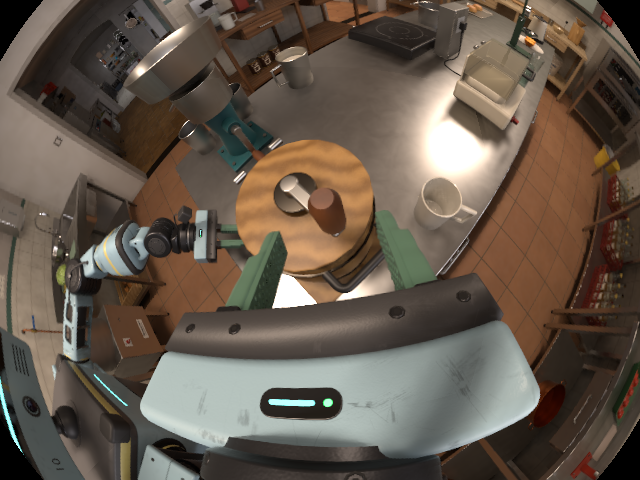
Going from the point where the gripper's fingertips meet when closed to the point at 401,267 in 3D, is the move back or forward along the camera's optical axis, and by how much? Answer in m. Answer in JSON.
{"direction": "back", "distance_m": 0.062}

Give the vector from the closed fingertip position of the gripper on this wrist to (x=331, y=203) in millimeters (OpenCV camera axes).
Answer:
(2, -23, 10)

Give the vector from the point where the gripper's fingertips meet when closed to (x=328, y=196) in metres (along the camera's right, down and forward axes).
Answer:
(0.000, -0.028, 0.012)

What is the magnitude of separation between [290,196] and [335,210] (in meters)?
0.116

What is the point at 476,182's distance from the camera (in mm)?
477

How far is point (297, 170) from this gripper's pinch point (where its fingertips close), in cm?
18.9

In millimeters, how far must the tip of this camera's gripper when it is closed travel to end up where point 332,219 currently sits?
25

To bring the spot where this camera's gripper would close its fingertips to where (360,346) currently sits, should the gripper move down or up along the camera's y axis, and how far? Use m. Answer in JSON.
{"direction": "down", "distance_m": 0.031}

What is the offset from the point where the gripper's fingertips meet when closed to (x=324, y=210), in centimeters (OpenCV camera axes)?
(-0.3, -1.7, 1.2)

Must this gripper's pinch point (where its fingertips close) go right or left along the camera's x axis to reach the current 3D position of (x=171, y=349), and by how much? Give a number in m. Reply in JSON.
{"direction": "left", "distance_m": 0.059}

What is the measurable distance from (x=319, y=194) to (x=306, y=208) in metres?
0.082

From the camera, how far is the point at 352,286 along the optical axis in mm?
251

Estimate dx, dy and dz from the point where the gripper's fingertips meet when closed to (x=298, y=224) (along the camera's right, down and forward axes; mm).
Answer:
(-35, -16, 137)

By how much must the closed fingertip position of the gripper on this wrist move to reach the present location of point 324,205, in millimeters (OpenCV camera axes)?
(-3, -21, 11)

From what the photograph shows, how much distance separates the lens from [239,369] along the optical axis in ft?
0.163

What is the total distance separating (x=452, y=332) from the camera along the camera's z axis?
4.5 centimetres

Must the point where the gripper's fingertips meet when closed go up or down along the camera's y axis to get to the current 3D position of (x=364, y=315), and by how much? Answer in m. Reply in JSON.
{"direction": "down", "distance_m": 0.026}

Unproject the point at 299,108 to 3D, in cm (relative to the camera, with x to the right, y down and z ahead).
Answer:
(-6.9, -44.0, 64.6)

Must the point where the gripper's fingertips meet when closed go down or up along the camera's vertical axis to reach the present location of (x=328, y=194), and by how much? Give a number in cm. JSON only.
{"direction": "up", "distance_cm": 3.0}

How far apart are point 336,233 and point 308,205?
51 mm
